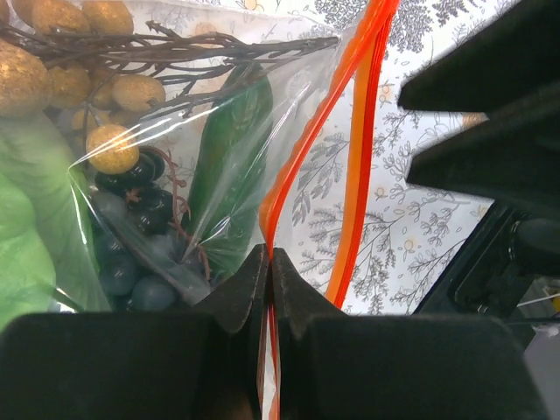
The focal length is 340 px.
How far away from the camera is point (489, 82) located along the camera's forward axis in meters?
0.133

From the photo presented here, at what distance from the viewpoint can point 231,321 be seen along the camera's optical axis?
2.80 inches

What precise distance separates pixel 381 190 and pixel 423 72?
0.163 meters

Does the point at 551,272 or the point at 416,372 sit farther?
the point at 551,272

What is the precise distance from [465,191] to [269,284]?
72 mm

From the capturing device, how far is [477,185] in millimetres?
111

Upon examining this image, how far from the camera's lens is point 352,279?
0.927 ft

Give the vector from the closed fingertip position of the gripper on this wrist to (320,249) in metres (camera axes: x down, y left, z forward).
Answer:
(0.011, -0.039, 0.124)

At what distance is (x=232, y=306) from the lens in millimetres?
82

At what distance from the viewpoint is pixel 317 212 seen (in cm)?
27.3

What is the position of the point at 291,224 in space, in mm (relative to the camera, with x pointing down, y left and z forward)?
(9, -14, 266)

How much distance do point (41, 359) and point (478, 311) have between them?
367mm

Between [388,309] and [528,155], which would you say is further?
[388,309]

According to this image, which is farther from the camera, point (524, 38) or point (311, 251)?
point (311, 251)

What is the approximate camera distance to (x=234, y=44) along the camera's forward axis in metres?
0.251

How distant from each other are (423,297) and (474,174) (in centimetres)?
22.8

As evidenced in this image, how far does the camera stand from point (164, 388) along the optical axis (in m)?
0.029

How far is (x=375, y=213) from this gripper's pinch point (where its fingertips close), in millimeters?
167

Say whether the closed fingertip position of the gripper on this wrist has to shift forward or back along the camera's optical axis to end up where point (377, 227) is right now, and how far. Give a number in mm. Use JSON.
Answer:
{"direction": "forward", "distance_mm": 141}

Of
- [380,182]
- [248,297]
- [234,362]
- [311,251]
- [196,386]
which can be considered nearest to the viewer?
[196,386]

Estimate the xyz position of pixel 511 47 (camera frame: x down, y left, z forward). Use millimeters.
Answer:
(-60, -86, 123)

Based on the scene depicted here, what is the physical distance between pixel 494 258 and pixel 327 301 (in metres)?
0.311

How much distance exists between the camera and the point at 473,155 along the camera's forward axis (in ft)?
0.337

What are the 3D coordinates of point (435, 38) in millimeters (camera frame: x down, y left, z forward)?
(-159, -148, 311)

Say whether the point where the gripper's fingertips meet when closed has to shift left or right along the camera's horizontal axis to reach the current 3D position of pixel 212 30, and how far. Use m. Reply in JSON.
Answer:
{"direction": "left", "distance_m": 0.043}

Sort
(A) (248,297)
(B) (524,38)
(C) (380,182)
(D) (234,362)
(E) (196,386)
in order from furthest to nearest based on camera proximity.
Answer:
1. (C) (380,182)
2. (B) (524,38)
3. (A) (248,297)
4. (D) (234,362)
5. (E) (196,386)

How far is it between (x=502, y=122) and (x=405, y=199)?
8.32 inches
